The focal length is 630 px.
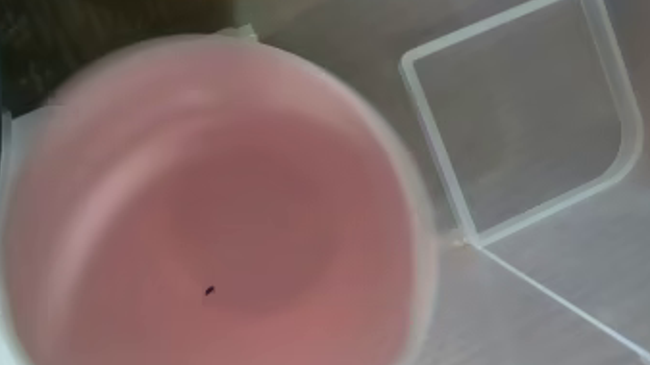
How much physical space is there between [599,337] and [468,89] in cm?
10.6

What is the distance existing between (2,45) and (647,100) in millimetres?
219

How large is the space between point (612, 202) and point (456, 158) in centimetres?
6.5

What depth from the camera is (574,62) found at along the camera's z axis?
224 mm

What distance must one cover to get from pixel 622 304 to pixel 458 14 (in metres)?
0.125

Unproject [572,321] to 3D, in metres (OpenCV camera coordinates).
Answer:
(0.091, 0.051, 0.233)

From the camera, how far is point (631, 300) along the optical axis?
9.38 inches

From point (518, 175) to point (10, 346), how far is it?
17.5 cm

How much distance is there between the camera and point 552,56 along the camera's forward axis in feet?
0.728

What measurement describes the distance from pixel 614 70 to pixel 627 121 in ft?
0.065

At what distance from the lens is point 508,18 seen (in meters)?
0.217

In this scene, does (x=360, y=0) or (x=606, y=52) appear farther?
(x=606, y=52)

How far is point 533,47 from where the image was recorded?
0.220 meters

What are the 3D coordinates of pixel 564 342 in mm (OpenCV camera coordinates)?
(88, 59, 233)

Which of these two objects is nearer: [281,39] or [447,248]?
[281,39]

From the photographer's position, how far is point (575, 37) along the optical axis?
22.4 cm

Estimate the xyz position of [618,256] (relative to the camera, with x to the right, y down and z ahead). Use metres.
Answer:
(0.109, 0.027, 0.235)

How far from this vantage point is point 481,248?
0.222 metres

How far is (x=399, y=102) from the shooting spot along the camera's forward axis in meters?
0.208

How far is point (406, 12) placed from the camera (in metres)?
0.207
